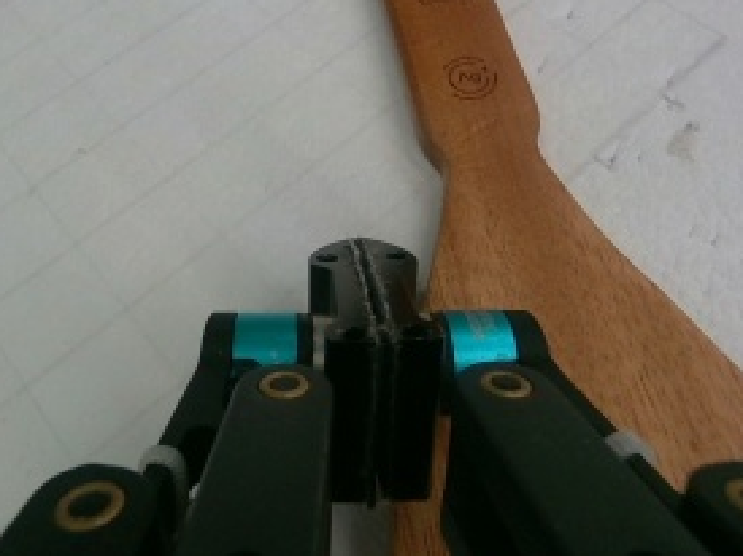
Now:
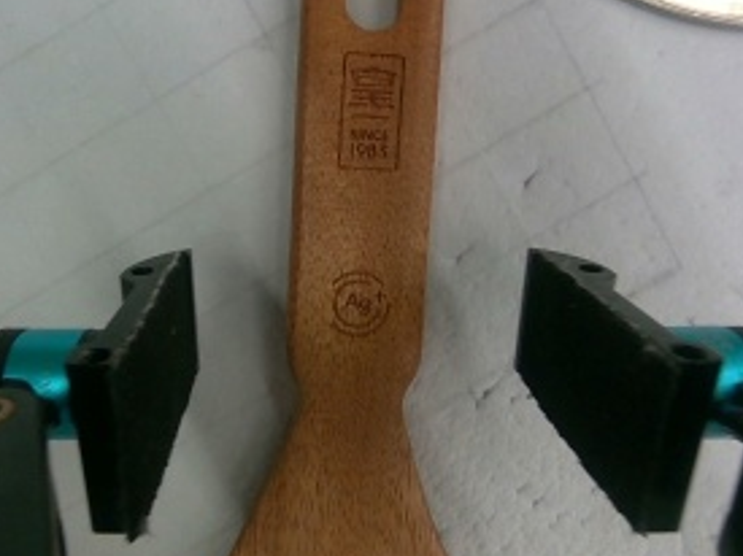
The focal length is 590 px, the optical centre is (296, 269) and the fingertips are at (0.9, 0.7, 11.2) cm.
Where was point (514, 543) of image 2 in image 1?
[715, 286]
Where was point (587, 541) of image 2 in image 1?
out of view
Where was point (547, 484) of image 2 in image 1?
[714, 222]
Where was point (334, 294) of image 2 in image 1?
[447, 75]
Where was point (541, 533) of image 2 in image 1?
[737, 268]
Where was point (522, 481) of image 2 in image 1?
[689, 224]
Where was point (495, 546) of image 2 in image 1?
[697, 292]
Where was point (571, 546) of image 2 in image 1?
out of view
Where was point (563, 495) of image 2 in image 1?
[737, 229]
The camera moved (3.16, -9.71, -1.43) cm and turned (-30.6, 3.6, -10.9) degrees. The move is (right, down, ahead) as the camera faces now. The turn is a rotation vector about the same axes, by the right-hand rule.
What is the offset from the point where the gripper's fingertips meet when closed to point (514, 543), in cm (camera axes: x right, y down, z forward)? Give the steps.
Match in image 1: (715, 286)
Lens distortion: small
Without the rotation = (715, 286) rotated by (30.6, -3.6, 10.9) degrees = (718, 39)
Parallax in y = 39 - 543 = -504 px
Pixels from centre = 39 - 269 = -230 px
Depth = (focal length * move down - pixels from centre * move ahead) / parallax = (590 * (-9.71) - (-230) * (-1.43)) / (-504) = (-5728.9 - 328.9) / (-504) = -6057.8 / (-504) = 12.0 cm
Right of the camera = (x - centre x) * depth / focal length = (514 - 296) * 12.0 / 590 = 4.4 cm
Down from the camera = (y - centre y) * depth / focal length = (543 - 269) * 12.0 / 590 = 5.6 cm
Offset = (right, down, depth) - fingertips = (4.4, 5.6, 12.0) - (0.9, 0.7, 11.2) = (3.5, 4.9, 0.8) cm
Would the fingertips close on that exact spot? no
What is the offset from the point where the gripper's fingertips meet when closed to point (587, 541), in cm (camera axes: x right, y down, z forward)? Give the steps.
Match in image 1: out of view, so can't triangulate
Depth: about 11.9 cm
Right of the camera = (x - centre x) * depth / focal length = (587 - 296) * 11.9 / 590 = 5.9 cm
Down from the camera = (y - centre y) * depth / focal length = (541 - 269) * 11.9 / 590 = 5.5 cm
Offset = (right, down, depth) - fingertips = (5.9, 5.5, 11.9) - (0.9, 0.7, 11.2) = (5.0, 4.8, 0.7) cm
Would the fingertips close on that exact spot? no
